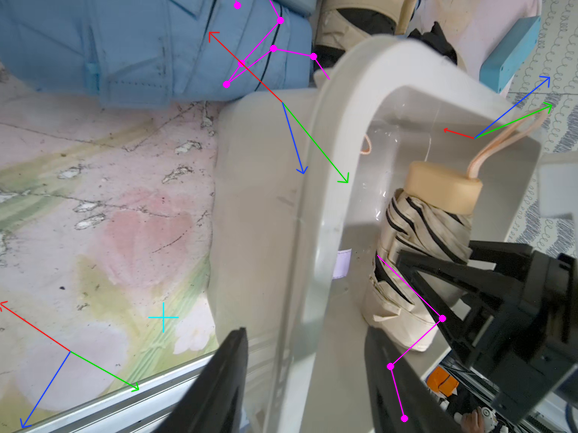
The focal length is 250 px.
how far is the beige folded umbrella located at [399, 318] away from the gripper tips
About 169 mm straight-line.
